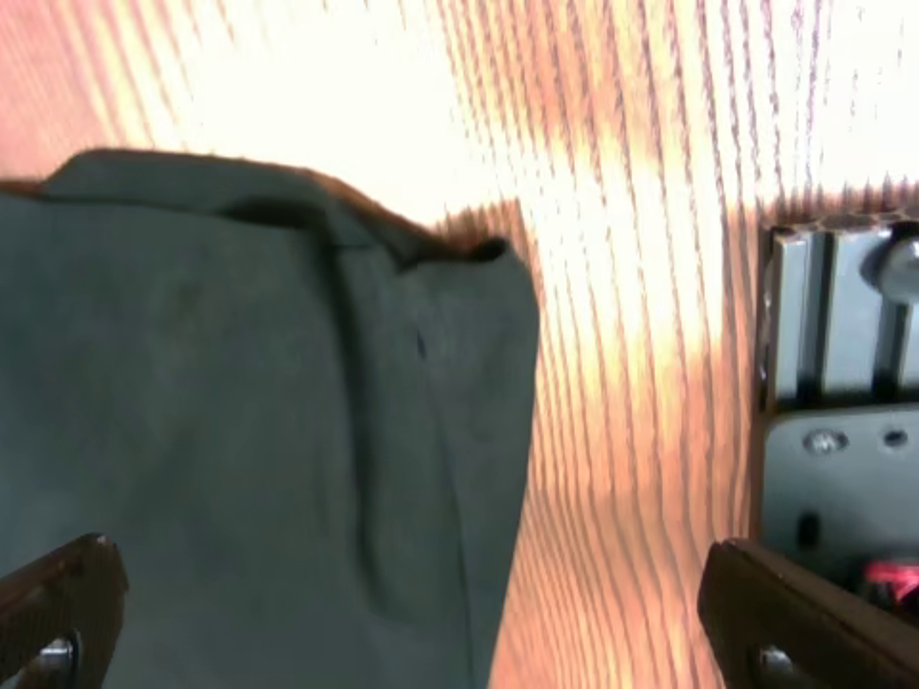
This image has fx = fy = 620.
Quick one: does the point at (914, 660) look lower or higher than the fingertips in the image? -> lower
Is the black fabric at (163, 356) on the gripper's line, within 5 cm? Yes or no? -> no
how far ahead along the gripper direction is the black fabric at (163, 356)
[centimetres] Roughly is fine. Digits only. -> 15
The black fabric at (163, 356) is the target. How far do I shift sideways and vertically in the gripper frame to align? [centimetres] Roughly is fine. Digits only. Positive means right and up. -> (-10, -4)
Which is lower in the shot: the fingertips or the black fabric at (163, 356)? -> the fingertips
